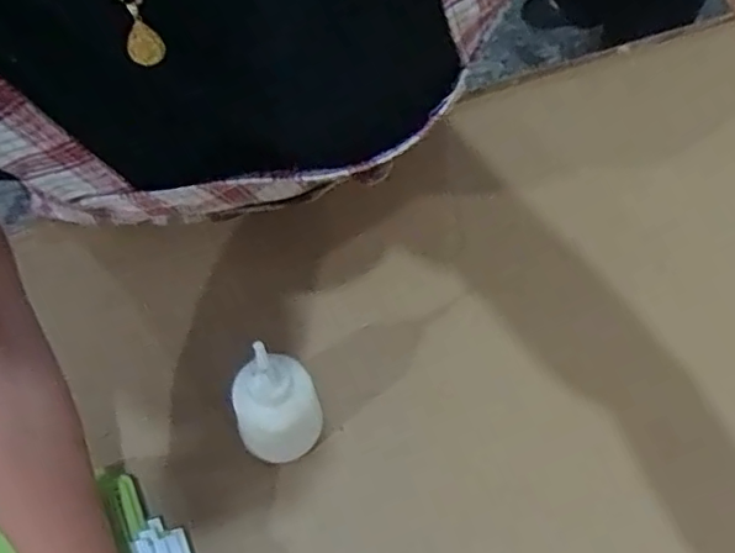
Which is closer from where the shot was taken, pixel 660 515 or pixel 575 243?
pixel 660 515

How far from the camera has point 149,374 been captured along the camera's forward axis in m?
0.57

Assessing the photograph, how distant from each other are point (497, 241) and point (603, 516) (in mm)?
241

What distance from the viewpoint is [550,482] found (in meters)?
0.55

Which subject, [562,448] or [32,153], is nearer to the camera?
[32,153]

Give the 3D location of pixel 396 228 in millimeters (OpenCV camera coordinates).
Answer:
(26, -43, 633)

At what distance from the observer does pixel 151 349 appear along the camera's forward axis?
1.897 feet

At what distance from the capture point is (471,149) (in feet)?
2.20

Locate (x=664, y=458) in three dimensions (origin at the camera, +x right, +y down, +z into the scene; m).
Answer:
(0.232, 0.142, 0.551)

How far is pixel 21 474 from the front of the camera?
0.40m

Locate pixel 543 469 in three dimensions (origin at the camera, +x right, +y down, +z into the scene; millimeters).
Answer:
(138, 151, 554)

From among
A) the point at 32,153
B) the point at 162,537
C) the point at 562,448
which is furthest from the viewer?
the point at 562,448

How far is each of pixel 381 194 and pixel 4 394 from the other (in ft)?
1.20

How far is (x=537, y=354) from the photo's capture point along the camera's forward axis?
0.59m

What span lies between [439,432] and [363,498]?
3.11 inches

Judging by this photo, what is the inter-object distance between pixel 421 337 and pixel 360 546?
6.71 inches

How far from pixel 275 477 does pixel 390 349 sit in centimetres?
13.6

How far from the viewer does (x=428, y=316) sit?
0.60 metres

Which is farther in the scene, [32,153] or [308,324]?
[308,324]

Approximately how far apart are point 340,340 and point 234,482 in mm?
139

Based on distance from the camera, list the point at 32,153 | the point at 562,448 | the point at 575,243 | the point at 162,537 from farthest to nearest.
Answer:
the point at 575,243 → the point at 562,448 → the point at 162,537 → the point at 32,153

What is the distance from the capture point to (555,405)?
571 millimetres

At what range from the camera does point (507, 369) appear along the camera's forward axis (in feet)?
1.91
